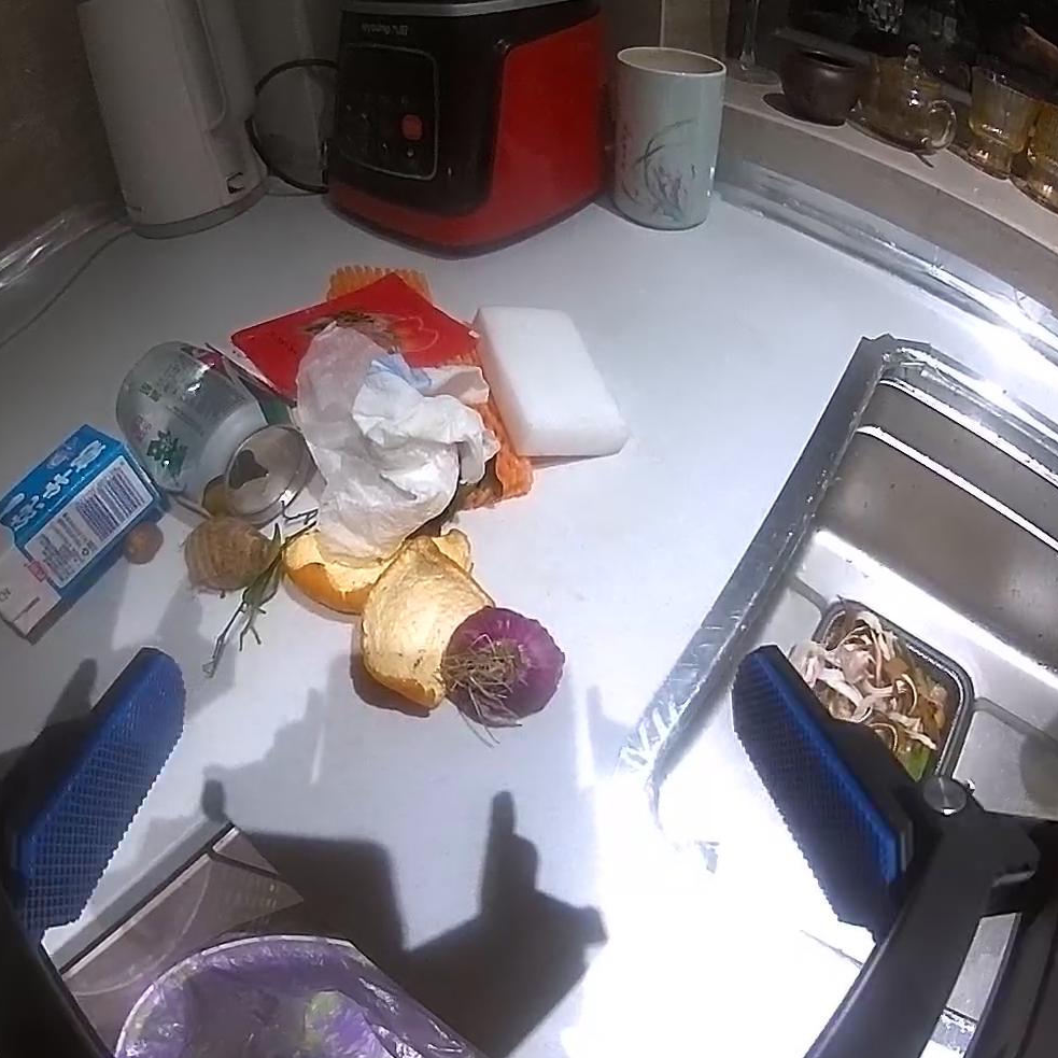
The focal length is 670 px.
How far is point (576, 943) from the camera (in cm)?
19.7
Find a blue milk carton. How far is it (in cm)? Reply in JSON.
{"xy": [61, 518], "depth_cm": 28.4}
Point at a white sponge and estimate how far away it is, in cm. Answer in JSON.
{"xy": [546, 383], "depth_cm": 34.1}
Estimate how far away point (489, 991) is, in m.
0.187
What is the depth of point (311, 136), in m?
0.569
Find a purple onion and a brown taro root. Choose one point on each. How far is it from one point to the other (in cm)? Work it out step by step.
Purple onion: pixel (502, 658), depth ≈ 25.1 cm
Brown taro root: pixel (228, 553), depth ≈ 29.3 cm
Gap in the image plane ≈ 12.7 cm
Depth gap = 29.3 - 25.1 = 4.2 cm
Straight-line distance = sqrt(gap in the image plane^2 + depth gap^2) = sqrt(12.7^2 + 4.2^2) = 13.4 cm
